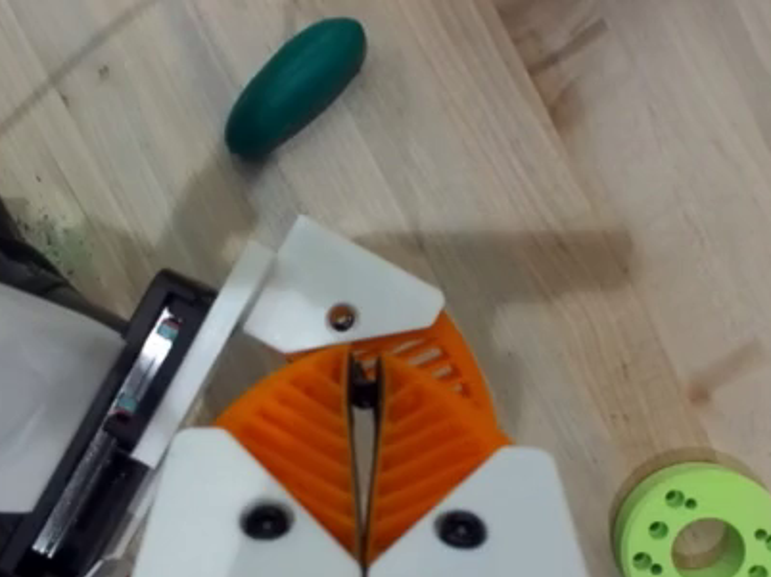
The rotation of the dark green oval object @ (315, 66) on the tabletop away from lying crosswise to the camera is 43 deg.
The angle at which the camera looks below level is 88 deg.
